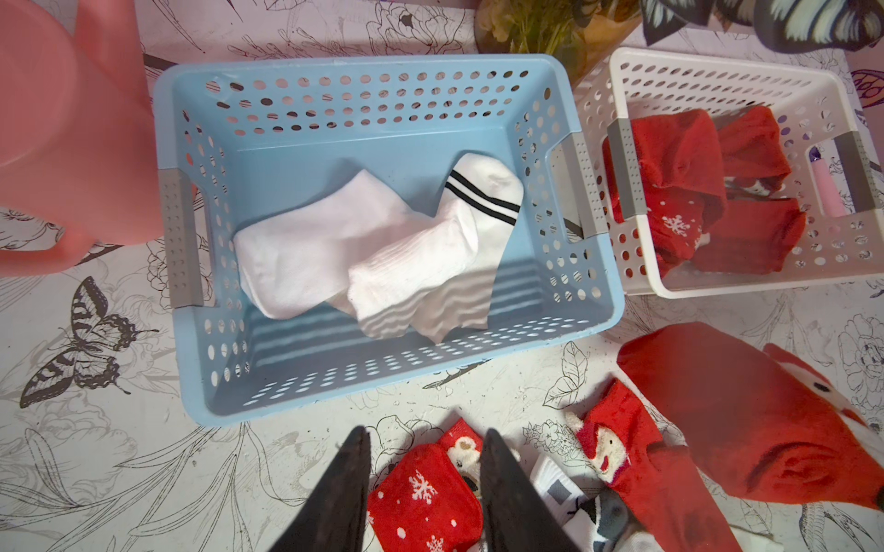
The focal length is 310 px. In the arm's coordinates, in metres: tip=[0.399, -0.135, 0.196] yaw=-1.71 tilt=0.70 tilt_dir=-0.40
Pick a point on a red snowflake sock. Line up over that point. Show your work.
Red snowflake sock: at (425, 508)
Spot straight below the gripper: (382, 377)
Gap right in the image ≈ 0.034 m
Gap up in the image ≈ -0.089 m
Image right, in the arm's axes = (cos(yaw), sin(yaw)) = (cos(-1.71), sin(-1.71)) = (-0.139, -0.990)
Image up, in the arm's axes = (-sin(yaw), cos(yaw)) = (0.990, -0.139)
Move = gap right × image right + gap up × image up = 0.034 × (-0.139, -0.990) + (-0.089) × (0.990, -0.139) = (-0.093, -0.021) m
New position = tip + move = (0.399, -0.135) + (-0.093, -0.021) = (0.306, -0.156) m
Length of the move = √((-0.093)² + (-0.021)²) = 0.095 m
Already lined up (within 0.02 m)? 0.095 ≥ 0.02, so no
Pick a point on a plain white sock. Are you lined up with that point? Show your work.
Plain white sock: at (299, 250)
Spot straight below the gripper: (382, 377)
Gap right in the image ≈ -0.071 m
Gap up in the image ≈ 0.099 m
Image right, in the arm's axes = (cos(yaw), sin(yaw)) = (cos(-1.71), sin(-1.71)) = (-0.139, -0.990)
Image up, in the arm's axes = (-sin(yaw), cos(yaw)) = (0.990, -0.139)
Move = gap right × image right + gap up × image up = -0.071 × (-0.139, -0.990) + 0.099 × (0.990, -0.139) = (0.108, 0.057) m
New position = tip + move = (0.399, -0.135) + (0.108, 0.057) = (0.507, -0.078) m
Length of the move = √(0.108² + 0.057²) = 0.122 m
Lined up (within 0.02 m)? 0.122 ≥ 0.02, so no
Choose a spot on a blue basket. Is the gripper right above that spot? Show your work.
Blue basket: at (268, 131)
Spot straight below the gripper: (382, 377)
Gap right in the image ≈ -0.101 m
Gap up in the image ≈ 0.192 m
Image right, in the arm's axes = (cos(yaw), sin(yaw)) = (cos(-1.71), sin(-1.71)) = (-0.139, -0.990)
Image up, in the arm's axes = (-sin(yaw), cos(yaw)) = (0.990, -0.139)
Move = gap right × image right + gap up × image up = -0.101 × (-0.139, -0.990) + 0.192 × (0.990, -0.139) = (0.204, 0.073) m
New position = tip + move = (0.399, -0.135) + (0.204, 0.073) = (0.603, -0.062) m
Length of the move = √(0.204² + 0.073²) = 0.217 m
Lined up (within 0.02 m)? 0.217 ≥ 0.02, so no
